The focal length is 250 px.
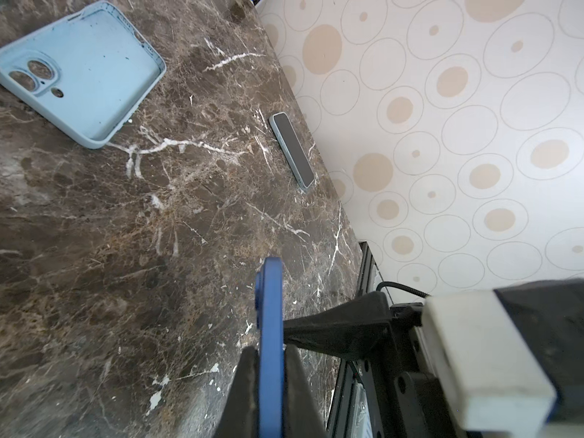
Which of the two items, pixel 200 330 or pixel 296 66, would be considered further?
pixel 296 66

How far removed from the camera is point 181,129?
0.269 metres

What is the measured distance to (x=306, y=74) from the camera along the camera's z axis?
685 millimetres

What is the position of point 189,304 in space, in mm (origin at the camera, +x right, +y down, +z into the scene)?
(-94, 72, 214)

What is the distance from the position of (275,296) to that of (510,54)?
735 millimetres

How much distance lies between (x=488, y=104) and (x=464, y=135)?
0.225ft

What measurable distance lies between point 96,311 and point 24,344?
37mm

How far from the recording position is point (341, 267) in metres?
0.555

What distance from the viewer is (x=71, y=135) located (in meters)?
0.167

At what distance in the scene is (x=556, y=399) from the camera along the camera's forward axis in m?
0.068

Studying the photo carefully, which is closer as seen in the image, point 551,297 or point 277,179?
point 551,297

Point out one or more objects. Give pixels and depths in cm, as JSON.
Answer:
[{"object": "phone", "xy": [271, 322], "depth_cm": 8.3}]

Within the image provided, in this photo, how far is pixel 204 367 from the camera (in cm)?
20.9

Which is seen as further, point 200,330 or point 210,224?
point 210,224

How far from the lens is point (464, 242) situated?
709 millimetres

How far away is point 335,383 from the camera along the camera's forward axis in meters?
0.390

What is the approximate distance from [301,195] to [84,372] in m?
0.403

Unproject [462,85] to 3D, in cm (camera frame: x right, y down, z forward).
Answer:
(38.0, -28.2, 59.7)
